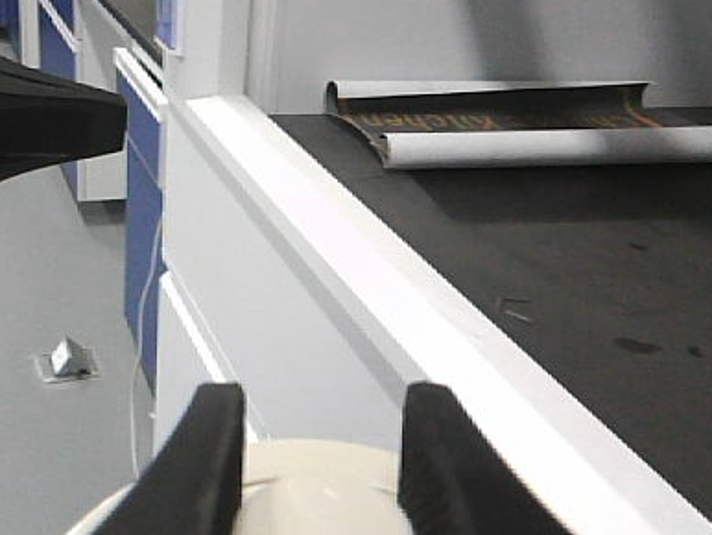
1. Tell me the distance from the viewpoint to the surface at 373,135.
85.4 centimeters.
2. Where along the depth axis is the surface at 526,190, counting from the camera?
81.7 centimeters.
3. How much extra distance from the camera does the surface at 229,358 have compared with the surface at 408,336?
32.0 centimeters.
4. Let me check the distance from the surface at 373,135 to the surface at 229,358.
24.9 centimeters.
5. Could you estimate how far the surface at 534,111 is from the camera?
101.7 centimeters.
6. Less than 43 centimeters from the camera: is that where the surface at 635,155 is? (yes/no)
No.
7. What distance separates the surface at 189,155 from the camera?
92.0 centimeters.
